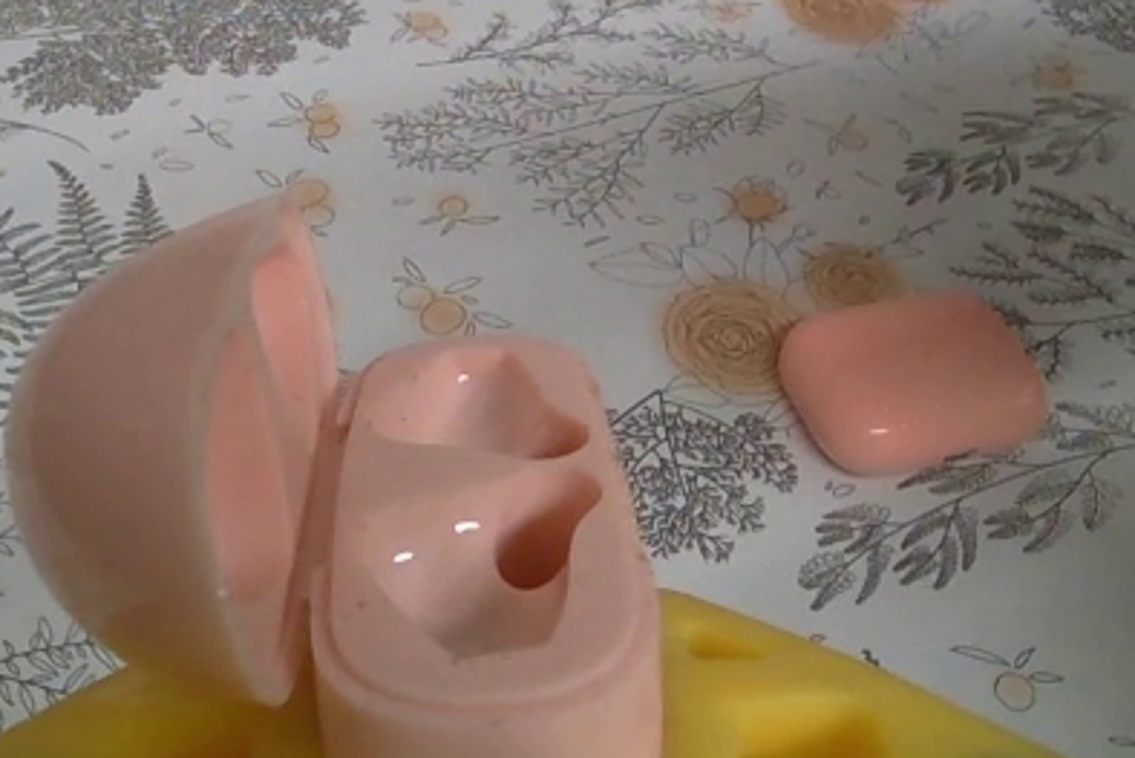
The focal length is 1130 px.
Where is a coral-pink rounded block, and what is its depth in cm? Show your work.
Position in the image: (914, 381)
Opposite edges: (797, 409), (1024, 354)
Span in the image = √((1024 - 797)² + (409 - 354)²) = 234 px
Real span ≈ 5.8 cm
Depth = focal length × real span / span in the image = 1130 × 5.8 / 234 = 28.0 cm
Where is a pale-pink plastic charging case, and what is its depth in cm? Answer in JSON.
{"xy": [422, 523], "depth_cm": 7.3}
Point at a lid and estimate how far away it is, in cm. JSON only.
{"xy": [171, 396], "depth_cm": 6.1}
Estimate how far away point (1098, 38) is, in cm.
40.7
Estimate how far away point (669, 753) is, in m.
0.064
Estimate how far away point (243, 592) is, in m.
0.062
